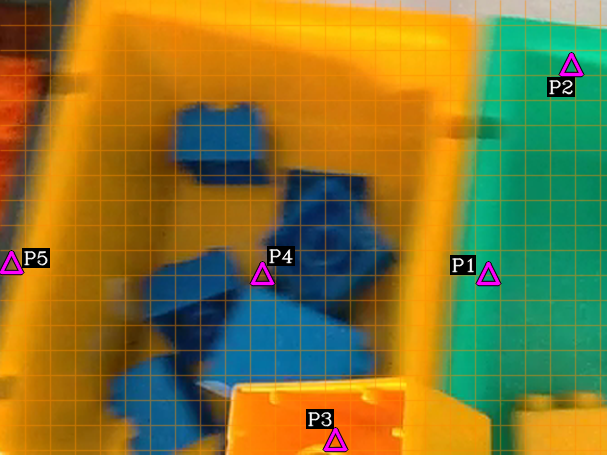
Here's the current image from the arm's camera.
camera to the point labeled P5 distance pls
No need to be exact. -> ~210 mm.
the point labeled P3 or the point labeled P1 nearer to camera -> The point labeled P3.
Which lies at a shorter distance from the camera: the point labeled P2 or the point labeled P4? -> The point labeled P2.
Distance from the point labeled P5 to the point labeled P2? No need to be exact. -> ~169 mm.
